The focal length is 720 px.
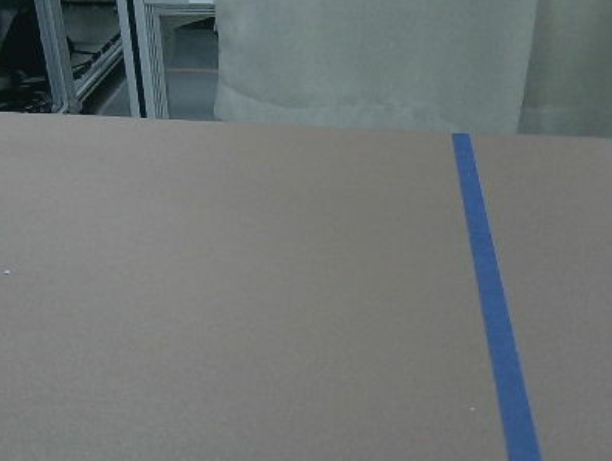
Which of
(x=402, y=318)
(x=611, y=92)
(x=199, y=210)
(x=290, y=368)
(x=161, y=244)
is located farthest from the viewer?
(x=611, y=92)

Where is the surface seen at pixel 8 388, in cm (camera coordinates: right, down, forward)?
(-10.9, 5.8, 25.4)

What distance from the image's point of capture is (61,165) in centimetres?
40.5

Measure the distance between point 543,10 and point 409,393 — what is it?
81.0cm

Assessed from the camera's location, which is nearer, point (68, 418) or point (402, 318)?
point (68, 418)

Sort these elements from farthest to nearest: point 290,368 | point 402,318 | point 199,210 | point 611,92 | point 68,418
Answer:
point 611,92
point 199,210
point 402,318
point 290,368
point 68,418

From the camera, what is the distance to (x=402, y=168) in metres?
0.40

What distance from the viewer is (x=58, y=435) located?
23.5 cm

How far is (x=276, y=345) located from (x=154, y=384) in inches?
1.95

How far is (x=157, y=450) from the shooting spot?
0.23 meters

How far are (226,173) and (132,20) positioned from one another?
703 millimetres

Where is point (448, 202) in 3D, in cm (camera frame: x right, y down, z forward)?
(7.2, -1.4, 37.3)

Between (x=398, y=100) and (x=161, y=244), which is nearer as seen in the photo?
(x=161, y=244)

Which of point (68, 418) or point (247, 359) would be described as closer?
point (68, 418)

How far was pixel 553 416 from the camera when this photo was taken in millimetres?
247

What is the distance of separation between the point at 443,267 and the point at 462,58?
691mm

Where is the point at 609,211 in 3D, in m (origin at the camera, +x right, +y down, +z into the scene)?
(0.149, -0.009, 0.366)

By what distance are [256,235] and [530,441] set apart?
160 millimetres

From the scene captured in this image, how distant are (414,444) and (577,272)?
12.9 centimetres

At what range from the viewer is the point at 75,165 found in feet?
1.33

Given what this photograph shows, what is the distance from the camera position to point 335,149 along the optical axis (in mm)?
425

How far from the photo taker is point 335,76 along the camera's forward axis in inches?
39.83

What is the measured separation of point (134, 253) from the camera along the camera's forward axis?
0.33 metres
